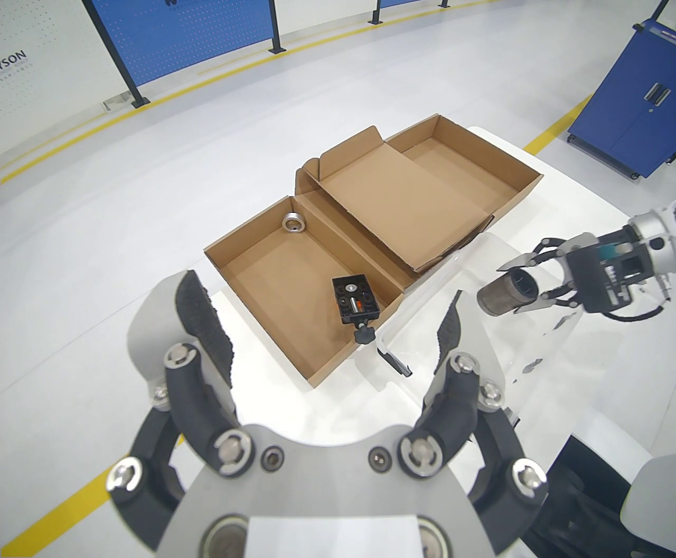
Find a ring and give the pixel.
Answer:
[294,222]

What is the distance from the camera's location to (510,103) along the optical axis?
189.7cm

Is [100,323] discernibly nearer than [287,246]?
No

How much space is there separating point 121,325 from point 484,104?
2785 mm

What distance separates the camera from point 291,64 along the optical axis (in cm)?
214.3

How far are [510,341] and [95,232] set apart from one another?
6.254ft

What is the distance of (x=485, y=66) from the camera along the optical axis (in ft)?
7.192

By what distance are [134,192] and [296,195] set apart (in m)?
1.503

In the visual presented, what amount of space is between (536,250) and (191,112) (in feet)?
7.637

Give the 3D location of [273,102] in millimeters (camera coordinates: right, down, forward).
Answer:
(-408, -1359, 1874)

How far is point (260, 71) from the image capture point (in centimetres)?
209.4

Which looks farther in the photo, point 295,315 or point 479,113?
point 479,113

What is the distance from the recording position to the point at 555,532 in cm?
57.0

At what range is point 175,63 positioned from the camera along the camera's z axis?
190.3 cm

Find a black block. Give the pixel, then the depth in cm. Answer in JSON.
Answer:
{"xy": [356, 301], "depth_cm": 41.4}

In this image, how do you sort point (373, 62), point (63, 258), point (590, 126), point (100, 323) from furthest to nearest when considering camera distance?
1. point (373, 62)
2. point (590, 126)
3. point (63, 258)
4. point (100, 323)

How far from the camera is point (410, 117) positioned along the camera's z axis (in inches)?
70.52

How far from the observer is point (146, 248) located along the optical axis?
4.287 feet

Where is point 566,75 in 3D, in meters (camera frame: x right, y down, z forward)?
(2.359, -2.037, 2.207)
